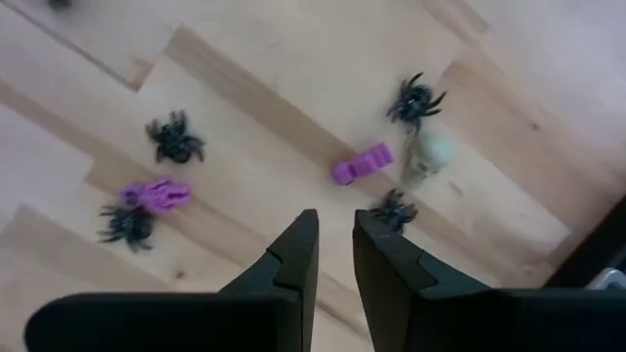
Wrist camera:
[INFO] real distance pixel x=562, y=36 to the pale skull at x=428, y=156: 10.0 centimeters
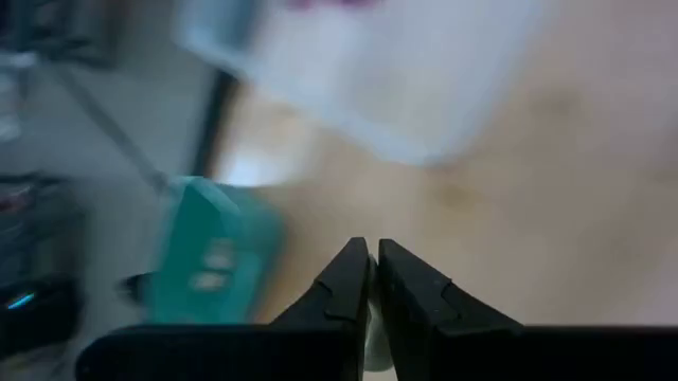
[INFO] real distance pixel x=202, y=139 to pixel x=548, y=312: 34.6 centimeters
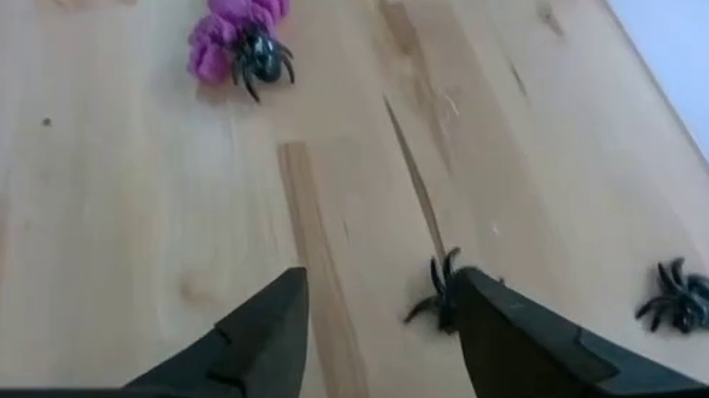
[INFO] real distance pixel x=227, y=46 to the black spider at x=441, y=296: 11.4 centimeters
